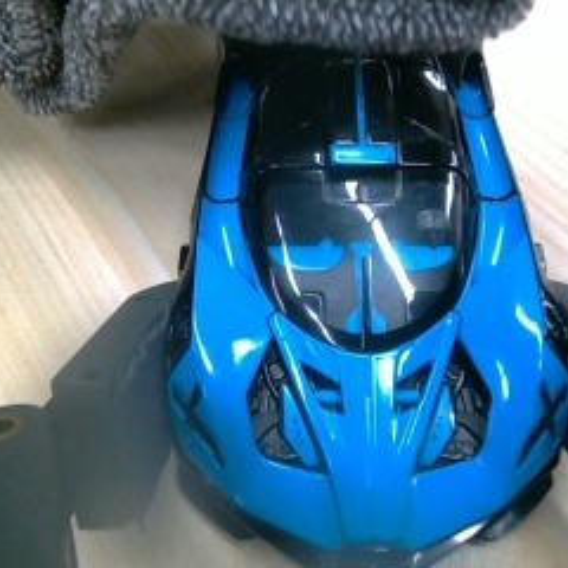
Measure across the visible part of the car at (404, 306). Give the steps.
True span ≈ 5.8 cm
Edge pixels: (175, 298), (558, 313)
Apparent span = √((558 - 175)² + (313 - 298)²) = 383 px
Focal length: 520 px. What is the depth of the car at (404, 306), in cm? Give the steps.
Depth = focal length × true span / apparent span = 520 × 5.8 / 383 = 7.9 cm
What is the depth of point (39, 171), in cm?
13.6
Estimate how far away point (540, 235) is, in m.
0.124
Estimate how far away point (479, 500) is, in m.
0.076
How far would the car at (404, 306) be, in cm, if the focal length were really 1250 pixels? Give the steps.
Depth = focal length × true span / apparent span = 1250 × 5.8 / 383 = 18.9 cm
